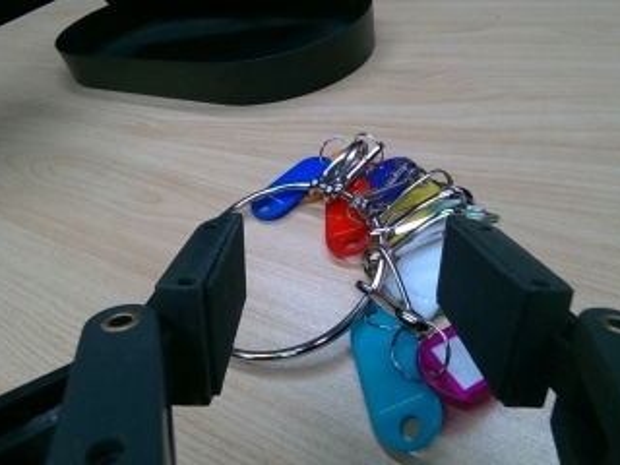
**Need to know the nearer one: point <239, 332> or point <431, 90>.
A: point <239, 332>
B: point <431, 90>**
A

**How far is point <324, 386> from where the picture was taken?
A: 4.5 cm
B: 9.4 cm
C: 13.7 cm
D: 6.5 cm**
C

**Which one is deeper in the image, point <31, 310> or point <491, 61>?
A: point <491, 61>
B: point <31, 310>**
A

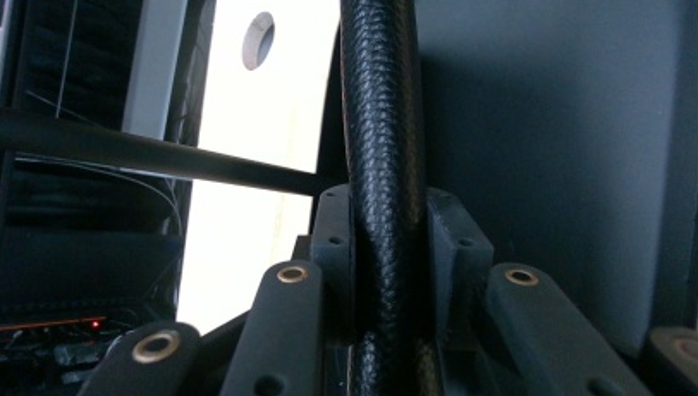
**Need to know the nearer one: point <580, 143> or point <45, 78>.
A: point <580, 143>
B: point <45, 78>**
A

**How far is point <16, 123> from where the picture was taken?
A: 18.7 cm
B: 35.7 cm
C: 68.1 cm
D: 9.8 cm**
D

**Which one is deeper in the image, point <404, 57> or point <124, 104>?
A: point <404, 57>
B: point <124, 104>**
B

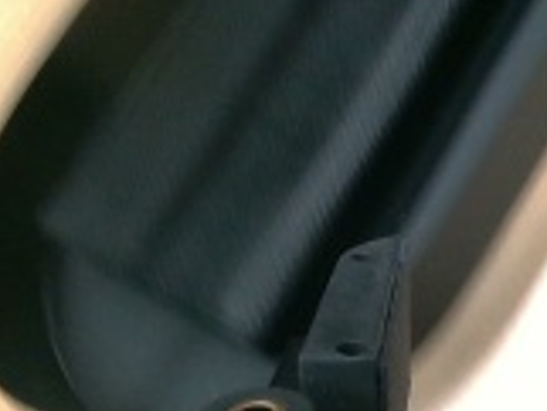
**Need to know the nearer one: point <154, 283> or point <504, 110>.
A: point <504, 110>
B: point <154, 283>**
A

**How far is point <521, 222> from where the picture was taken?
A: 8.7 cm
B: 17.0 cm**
B

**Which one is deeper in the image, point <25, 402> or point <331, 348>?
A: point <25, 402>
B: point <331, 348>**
A

